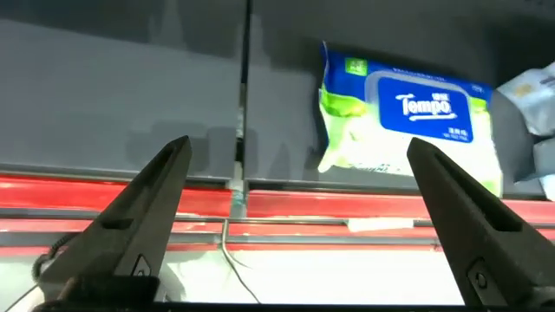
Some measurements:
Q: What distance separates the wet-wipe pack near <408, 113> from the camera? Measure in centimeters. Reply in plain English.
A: The estimated depth of the wet-wipe pack near <408, 113> from the camera is 26 centimeters.
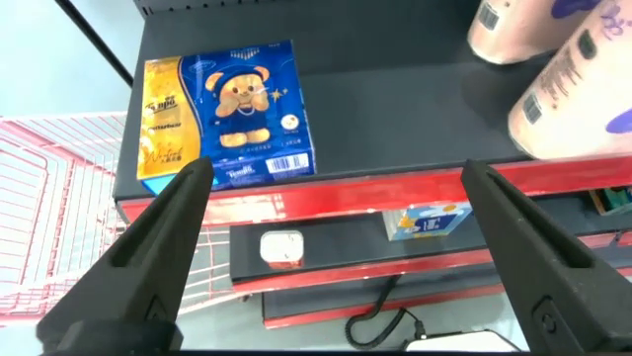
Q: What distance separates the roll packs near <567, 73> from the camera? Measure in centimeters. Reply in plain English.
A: The estimated depth of the roll packs near <567, 73> from the camera is 26 centimeters.
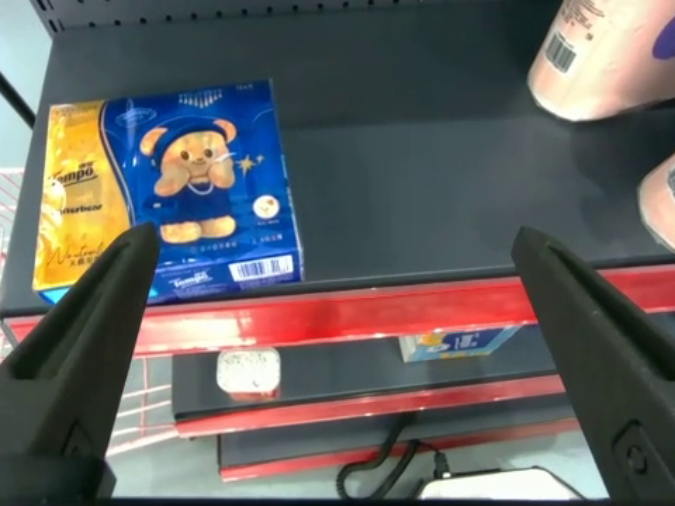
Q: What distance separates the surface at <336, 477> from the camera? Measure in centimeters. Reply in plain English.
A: The estimated depth of the surface at <336, 477> from the camera is 108 centimeters.
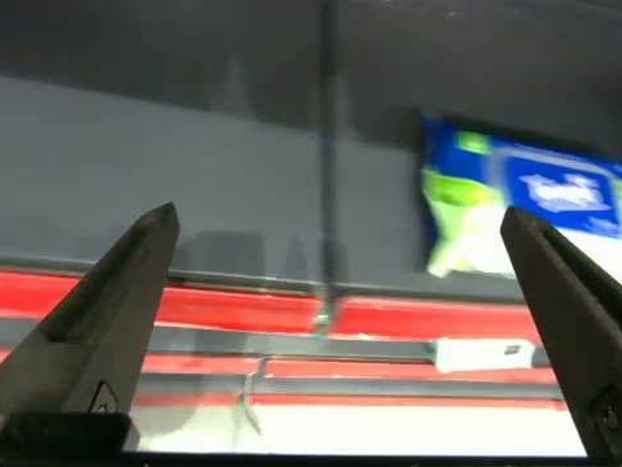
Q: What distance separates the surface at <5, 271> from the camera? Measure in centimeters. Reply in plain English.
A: The estimated depth of the surface at <5, 271> from the camera is 26 centimeters.
